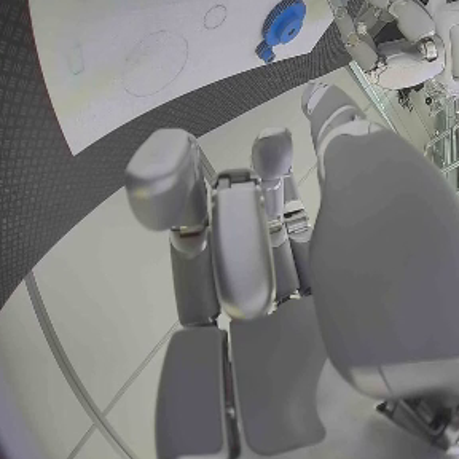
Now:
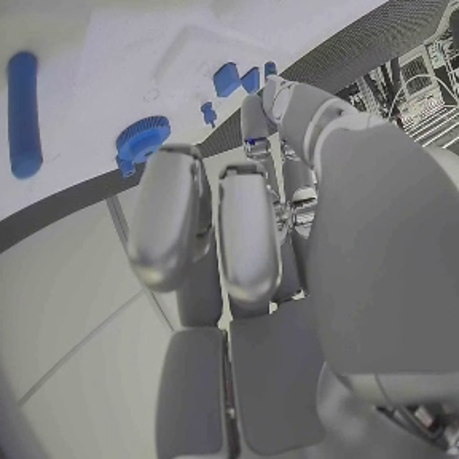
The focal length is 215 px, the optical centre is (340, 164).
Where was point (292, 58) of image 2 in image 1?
out of view
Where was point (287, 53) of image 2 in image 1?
out of view
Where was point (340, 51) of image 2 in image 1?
out of view
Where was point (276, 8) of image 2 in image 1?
out of view
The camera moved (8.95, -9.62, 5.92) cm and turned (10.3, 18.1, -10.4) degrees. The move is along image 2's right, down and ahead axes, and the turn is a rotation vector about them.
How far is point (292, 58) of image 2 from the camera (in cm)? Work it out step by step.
Same point in image 1: out of view, so can't triangulate
Estimated depth ≈ 25.1 cm
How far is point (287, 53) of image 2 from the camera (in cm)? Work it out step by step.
Same point in image 1: out of view, so can't triangulate
Estimated depth ≈ 23.0 cm
